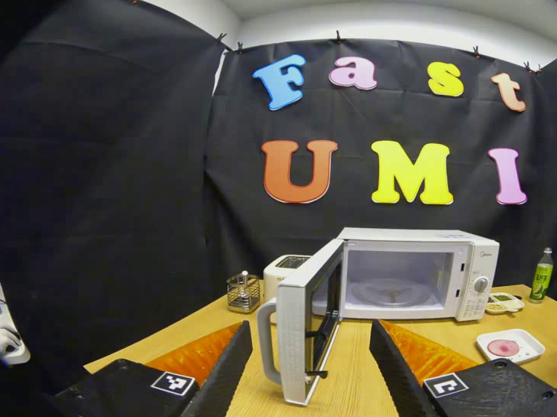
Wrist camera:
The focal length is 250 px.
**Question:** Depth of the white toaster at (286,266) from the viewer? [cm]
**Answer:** 57.9

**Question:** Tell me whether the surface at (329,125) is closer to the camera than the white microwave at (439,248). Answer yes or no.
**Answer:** No

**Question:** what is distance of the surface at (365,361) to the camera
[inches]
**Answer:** 13.7

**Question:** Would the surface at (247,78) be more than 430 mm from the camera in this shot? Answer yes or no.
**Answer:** Yes

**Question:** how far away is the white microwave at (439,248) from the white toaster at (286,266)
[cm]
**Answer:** 36.0

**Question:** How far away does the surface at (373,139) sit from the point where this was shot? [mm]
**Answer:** 901

